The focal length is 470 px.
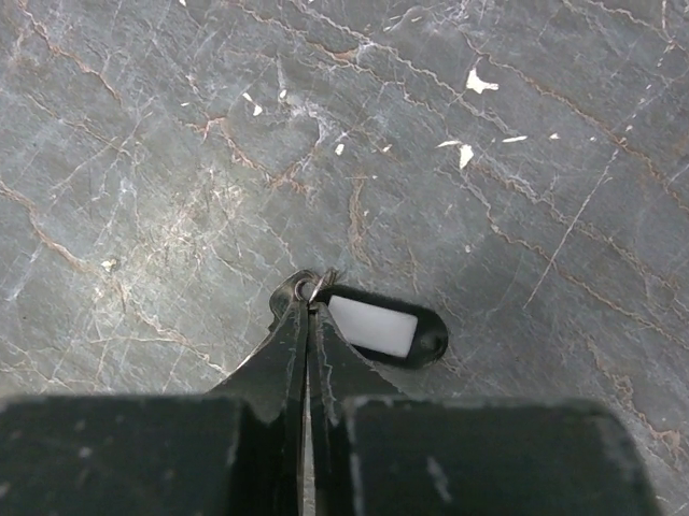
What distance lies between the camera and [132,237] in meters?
0.157

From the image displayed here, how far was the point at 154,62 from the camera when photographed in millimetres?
158

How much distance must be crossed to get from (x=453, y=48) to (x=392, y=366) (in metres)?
0.109

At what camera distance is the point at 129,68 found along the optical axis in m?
0.158

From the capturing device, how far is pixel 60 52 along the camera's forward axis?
0.157 m

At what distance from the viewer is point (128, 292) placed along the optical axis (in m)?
0.157

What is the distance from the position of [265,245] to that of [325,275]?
0.91 inches

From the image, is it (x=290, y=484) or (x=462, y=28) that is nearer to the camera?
(x=290, y=484)

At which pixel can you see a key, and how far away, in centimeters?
(387, 328), 15.4 centimeters

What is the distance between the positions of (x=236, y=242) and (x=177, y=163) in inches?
1.35

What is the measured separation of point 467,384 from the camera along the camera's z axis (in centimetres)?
15.9

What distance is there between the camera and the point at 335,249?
0.520ft

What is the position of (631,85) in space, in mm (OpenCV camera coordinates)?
(96, -58, 162)

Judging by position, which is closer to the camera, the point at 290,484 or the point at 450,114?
the point at 290,484

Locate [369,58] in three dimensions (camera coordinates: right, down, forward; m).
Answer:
(0.008, -0.068, 0.160)

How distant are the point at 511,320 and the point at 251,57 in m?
0.126

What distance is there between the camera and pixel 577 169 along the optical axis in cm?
16.1
